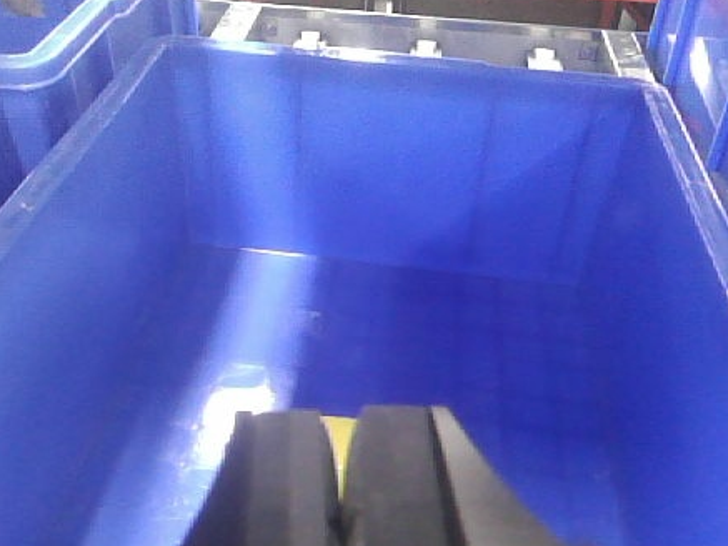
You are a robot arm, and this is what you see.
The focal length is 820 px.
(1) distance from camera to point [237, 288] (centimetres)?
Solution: 60.1 cm
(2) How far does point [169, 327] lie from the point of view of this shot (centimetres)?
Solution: 55.9 cm
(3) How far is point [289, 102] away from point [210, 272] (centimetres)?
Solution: 14.1 cm
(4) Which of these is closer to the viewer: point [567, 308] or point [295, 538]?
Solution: point [295, 538]
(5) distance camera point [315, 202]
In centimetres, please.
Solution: 60.9 cm
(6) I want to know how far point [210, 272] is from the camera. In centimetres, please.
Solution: 61.3 cm
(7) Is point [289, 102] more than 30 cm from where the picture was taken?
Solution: yes
